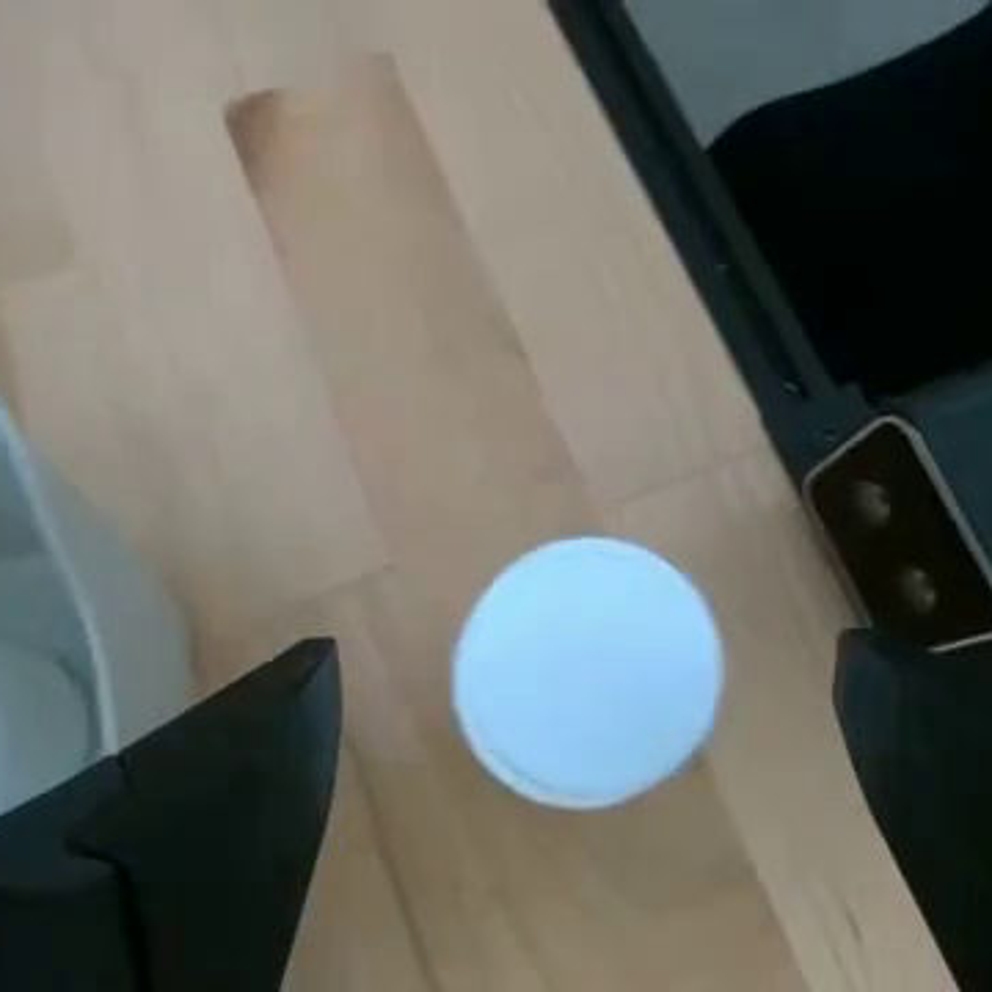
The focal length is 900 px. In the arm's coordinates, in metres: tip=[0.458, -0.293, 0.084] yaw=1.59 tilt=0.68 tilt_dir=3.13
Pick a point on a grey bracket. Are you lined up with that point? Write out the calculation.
Grey bracket: pixel (935, 524)
Going straight down, the gripper lands at: (579, 665)
Gap right in the picture ≈ 0.061 m
Gap up in the picture ≈ 0.026 m
Picture right, in the arm's axes = (cos(yaw), sin(yaw)) = (cos(1.59), sin(1.59)) = (-0.019, 1.000)
Picture up, in the arm's axes = (-sin(yaw), cos(yaw)) = (-1.000, -0.019)
Move = gap right × picture right + gap up × picture up = 0.061 × (-0.019, 1.000) + 0.026 × (-1.000, -0.019) = (-0.027, 0.061) m
Target = tip + move = (0.458, -0.293) + (-0.027, 0.061) = (0.431, -0.232) m
Length of the move = √((-0.027)² + 0.061²) = 0.067 m
Lined up (within 0.02 m)? 0.067 ≥ 0.02, so no
